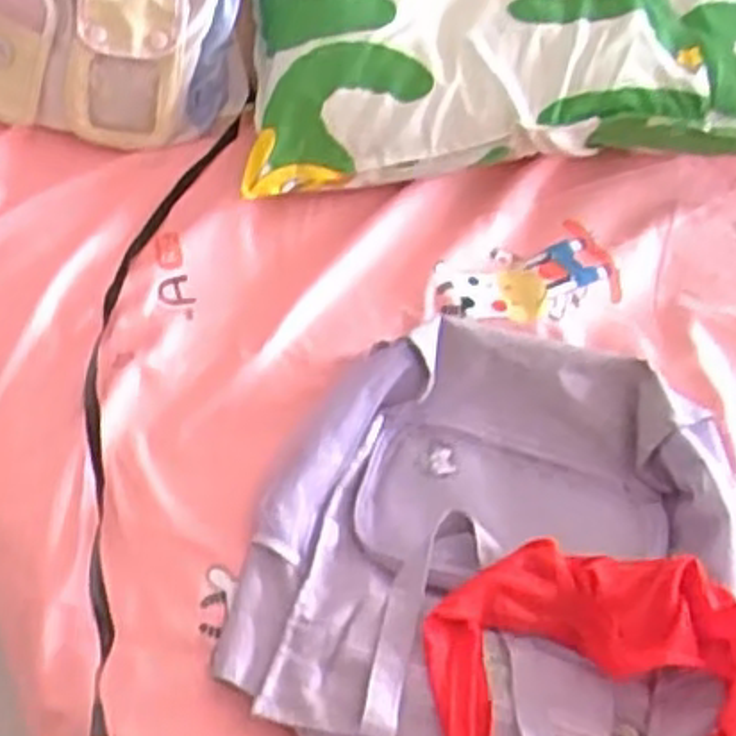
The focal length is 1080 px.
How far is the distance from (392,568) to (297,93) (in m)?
0.42

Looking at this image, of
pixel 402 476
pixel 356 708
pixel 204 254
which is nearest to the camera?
pixel 356 708

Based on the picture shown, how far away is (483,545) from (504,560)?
33 mm

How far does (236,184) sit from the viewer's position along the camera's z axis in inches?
38.73

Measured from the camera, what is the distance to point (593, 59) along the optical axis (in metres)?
0.91

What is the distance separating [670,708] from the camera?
2.504 feet

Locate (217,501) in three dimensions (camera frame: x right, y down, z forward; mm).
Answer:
(-122, 107, 860)

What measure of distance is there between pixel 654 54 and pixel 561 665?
0.49 metres

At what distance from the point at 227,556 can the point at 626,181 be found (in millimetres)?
469

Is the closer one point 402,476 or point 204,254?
point 402,476

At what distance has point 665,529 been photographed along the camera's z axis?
0.83 metres

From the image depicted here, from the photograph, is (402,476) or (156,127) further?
(156,127)

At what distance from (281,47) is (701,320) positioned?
438 mm

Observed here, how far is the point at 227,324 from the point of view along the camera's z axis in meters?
0.94

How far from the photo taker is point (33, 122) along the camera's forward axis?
39.45 inches

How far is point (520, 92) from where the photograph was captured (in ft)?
3.02

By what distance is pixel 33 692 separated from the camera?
2.591 ft

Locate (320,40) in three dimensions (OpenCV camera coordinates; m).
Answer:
(-0.043, -0.291, 0.950)

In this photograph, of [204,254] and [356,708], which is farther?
[204,254]

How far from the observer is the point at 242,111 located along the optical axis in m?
1.01

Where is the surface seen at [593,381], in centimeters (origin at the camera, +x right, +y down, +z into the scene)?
(17.3, 1.0, 85.4)

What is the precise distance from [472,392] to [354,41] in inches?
12.72

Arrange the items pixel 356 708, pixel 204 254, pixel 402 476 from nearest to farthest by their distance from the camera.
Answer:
pixel 356 708 → pixel 402 476 → pixel 204 254
